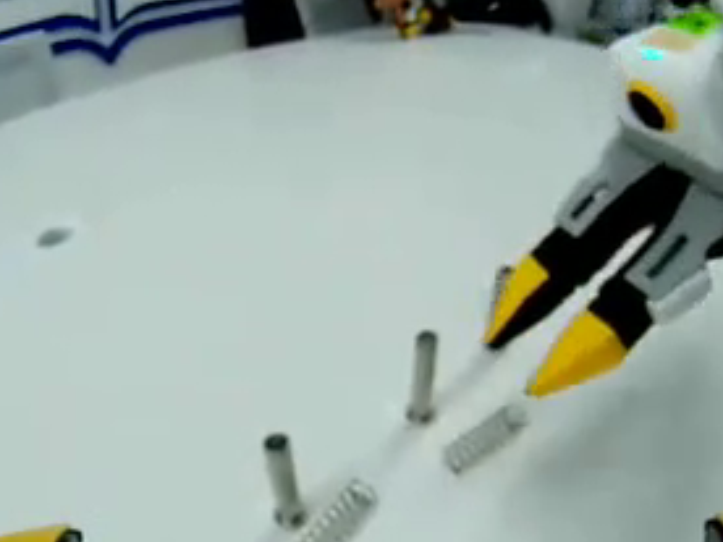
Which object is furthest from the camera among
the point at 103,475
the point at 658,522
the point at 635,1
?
the point at 635,1

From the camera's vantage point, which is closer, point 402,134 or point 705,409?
point 705,409

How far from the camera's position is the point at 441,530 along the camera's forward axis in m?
0.245

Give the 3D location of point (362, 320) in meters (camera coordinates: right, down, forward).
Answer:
(0.001, 0.034, 0.383)

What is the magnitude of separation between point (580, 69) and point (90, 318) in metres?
1.180

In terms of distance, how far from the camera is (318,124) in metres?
0.751

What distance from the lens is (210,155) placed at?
65.1 cm

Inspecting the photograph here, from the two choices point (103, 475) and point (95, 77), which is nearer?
point (103, 475)

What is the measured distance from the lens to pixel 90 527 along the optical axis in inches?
9.32

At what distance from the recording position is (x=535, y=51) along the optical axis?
4.377ft

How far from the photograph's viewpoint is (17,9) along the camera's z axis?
165.2 cm

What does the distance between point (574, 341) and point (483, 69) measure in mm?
975

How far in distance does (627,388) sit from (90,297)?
1.303 ft

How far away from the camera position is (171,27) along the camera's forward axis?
224.5 cm

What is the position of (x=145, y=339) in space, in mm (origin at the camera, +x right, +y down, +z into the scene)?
(-150, 47, 363)

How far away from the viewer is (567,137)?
2.383ft

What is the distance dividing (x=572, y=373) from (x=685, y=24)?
16.4cm

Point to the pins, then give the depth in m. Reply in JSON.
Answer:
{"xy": [284, 475], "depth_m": 0.224}
